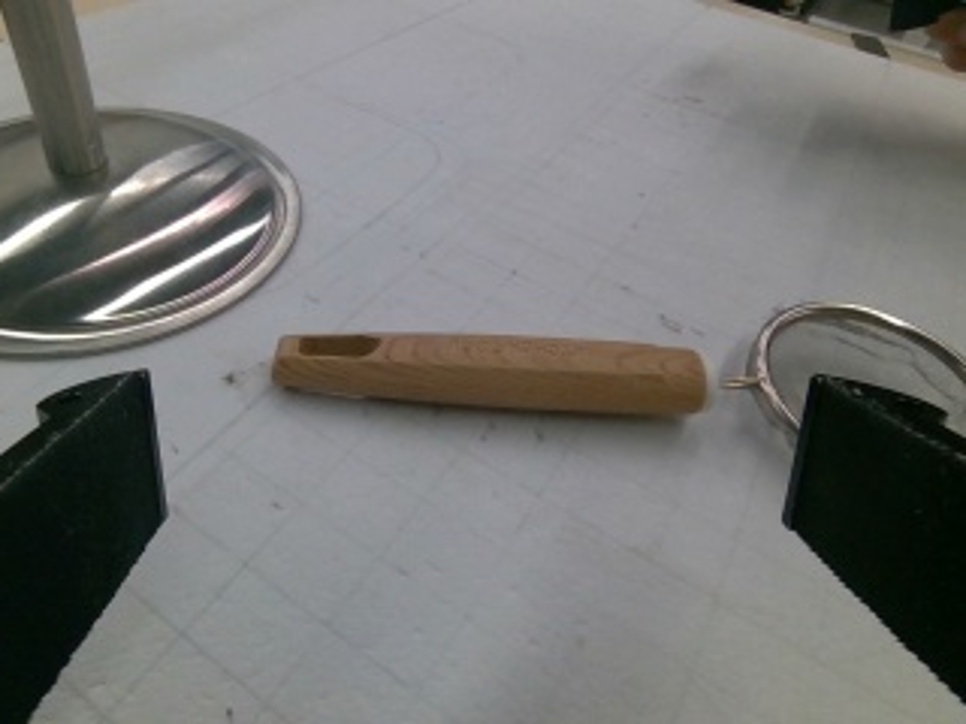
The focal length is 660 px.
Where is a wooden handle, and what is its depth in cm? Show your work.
Pixel: (481, 369)
Edge pixels: (276, 359), (704, 382)
Size in the image = √((704 - 276)² + (382 - 359)²) = 429 px
True size ≈ 11.8 cm
Depth = focal length · true size / size in the image = 660 · 11.8 / 429 = 18.2 cm
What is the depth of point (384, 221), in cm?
25.1
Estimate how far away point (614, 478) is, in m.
0.175
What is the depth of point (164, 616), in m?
0.136
